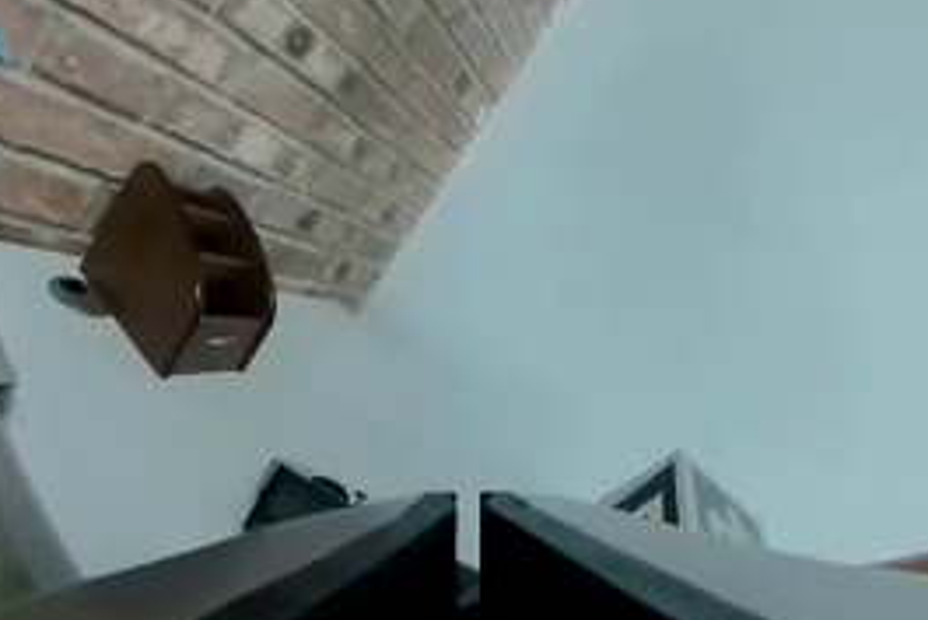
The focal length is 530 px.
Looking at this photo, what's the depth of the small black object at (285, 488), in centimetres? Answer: ~31.4 cm
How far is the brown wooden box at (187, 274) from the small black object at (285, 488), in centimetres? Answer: ~18.0 cm
